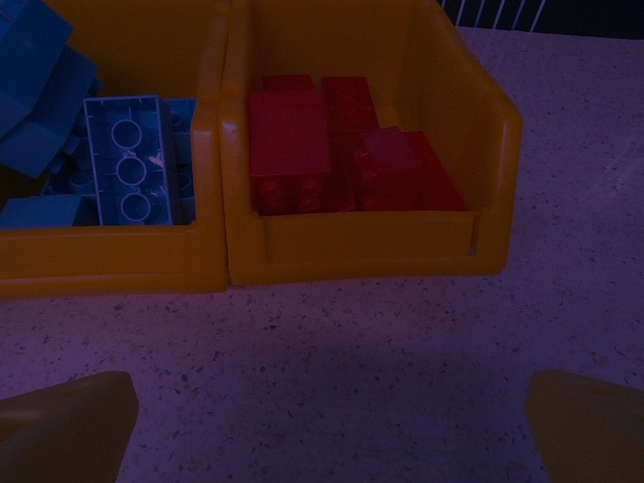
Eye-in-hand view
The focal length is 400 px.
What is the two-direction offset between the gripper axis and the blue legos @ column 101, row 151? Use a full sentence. The gripper is lined up with the blue legos @ column 101, row 151 once it moves 10.3 centimetres to the left and 3.2 centimetres up.
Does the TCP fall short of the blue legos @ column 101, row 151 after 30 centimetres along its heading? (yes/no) No
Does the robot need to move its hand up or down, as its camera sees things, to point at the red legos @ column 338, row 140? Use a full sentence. To face the red legos @ column 338, row 140 head-on, the arm should shift in its camera frame up.
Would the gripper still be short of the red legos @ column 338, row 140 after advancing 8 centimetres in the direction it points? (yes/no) Yes
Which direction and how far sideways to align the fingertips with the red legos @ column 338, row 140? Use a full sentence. Laterally, the red legos @ column 338, row 140 lies away from the gripper tips by 0.5 centimetres to the right.
